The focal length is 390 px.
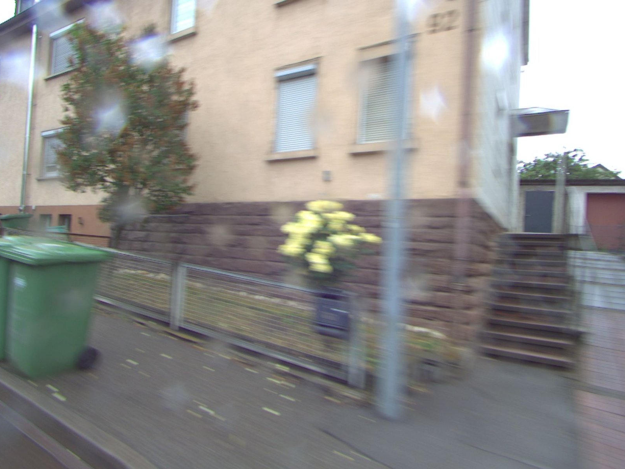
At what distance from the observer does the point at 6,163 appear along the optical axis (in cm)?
1233

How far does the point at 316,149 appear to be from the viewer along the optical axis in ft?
21.1

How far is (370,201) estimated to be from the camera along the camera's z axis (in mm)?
5902

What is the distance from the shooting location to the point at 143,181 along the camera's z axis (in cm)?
531

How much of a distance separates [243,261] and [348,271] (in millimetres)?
3359

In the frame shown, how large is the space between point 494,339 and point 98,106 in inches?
269

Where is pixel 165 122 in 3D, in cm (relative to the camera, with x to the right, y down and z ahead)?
(-222, -163, 586)

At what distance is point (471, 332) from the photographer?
5069mm

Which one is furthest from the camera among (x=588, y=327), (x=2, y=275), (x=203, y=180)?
(x=203, y=180)

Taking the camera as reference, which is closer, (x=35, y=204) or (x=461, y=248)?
(x=461, y=248)

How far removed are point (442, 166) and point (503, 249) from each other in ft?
9.59

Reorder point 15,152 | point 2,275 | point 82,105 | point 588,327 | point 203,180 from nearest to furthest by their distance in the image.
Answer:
point 2,275 < point 588,327 < point 82,105 < point 203,180 < point 15,152

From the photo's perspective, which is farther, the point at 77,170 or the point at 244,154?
the point at 244,154

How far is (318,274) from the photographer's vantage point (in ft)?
12.1

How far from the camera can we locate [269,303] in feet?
21.3

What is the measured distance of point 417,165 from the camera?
5.65 metres

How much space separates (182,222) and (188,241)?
0.43 m

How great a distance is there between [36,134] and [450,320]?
12.5 metres

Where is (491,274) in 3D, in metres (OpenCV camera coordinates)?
(3.10, 0.67, 6.69)

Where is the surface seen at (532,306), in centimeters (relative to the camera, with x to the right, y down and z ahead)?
(334, 106, 585)

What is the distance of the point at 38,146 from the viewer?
11350 mm

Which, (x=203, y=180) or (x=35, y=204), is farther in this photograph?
(x=35, y=204)

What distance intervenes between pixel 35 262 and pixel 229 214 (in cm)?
443
